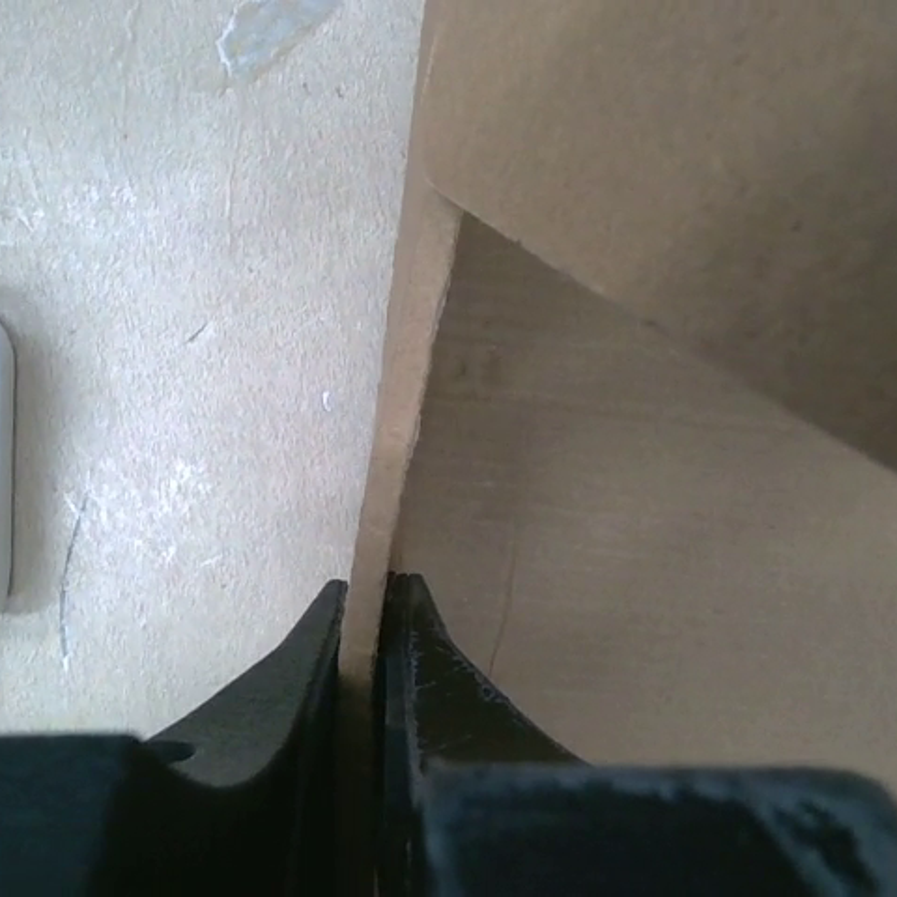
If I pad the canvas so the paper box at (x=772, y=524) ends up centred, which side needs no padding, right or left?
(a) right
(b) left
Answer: b
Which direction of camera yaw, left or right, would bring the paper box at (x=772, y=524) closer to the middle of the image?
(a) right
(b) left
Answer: a
